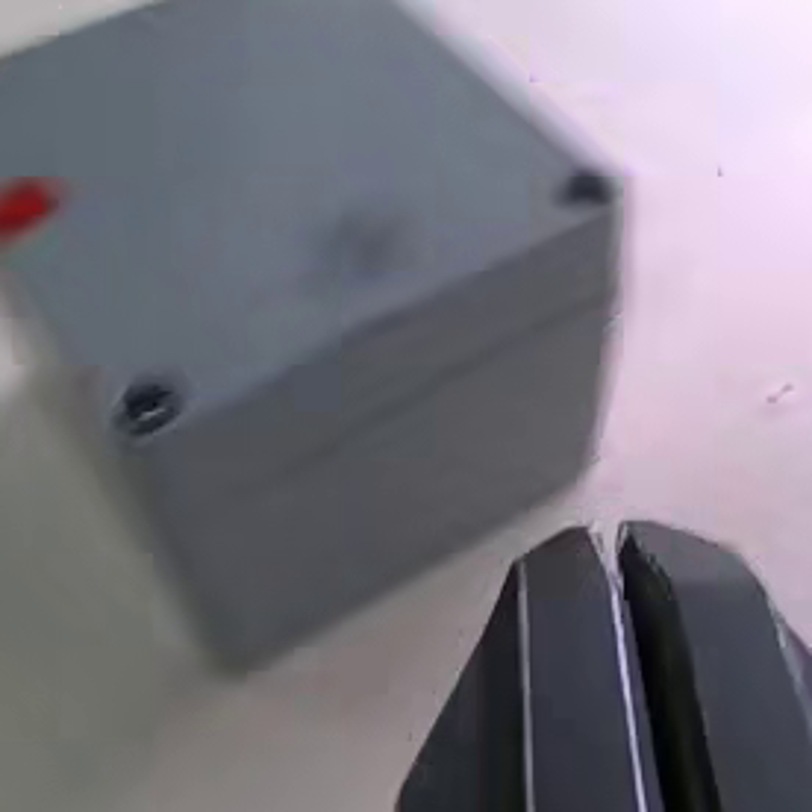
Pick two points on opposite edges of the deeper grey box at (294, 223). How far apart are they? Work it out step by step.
True span ≈ 9.4 cm
Edges: (166, 2), (475, 534)
Span in pixels = √((475 − 166)² + (534 − 2)²) = 615 px
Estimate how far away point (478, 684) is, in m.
0.07
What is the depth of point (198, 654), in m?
0.17
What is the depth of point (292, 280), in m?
0.14
